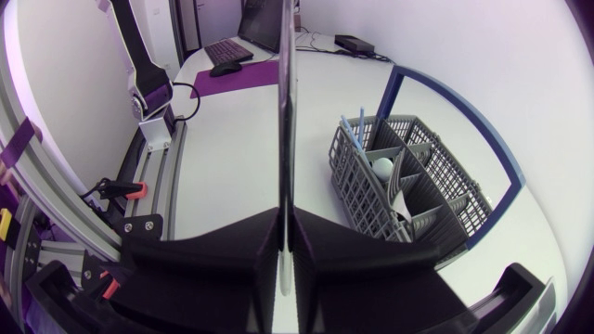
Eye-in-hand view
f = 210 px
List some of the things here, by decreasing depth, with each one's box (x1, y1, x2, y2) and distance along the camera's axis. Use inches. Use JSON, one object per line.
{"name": "black monitor", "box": [238, 0, 283, 53], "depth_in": 37.8}
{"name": "black keyboard", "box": [204, 39, 253, 66], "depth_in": 36.1}
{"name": "purple mouse pad", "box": [194, 60, 278, 96], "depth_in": 28.1}
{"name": "black computer mouse", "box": [210, 62, 242, 77], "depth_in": 27.7}
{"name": "white ball", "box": [372, 158, 393, 183], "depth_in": 10.3}
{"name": "gray plastic cutlery basket", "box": [329, 115, 492, 260], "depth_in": 7.0}

